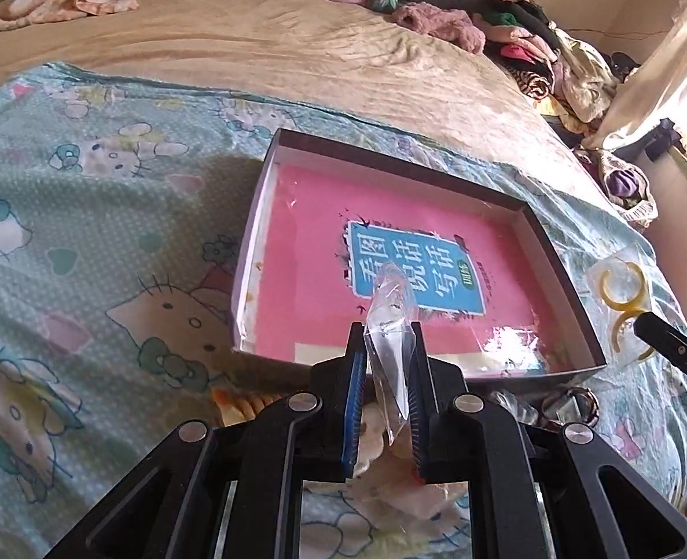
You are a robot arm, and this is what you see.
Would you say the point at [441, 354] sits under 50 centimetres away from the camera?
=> Yes.
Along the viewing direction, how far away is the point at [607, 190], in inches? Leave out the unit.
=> 48.9
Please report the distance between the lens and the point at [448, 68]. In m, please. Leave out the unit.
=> 0.862
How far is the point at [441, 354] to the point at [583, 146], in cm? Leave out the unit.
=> 178.4
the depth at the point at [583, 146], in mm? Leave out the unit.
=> 1419
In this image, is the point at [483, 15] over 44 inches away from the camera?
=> Yes.
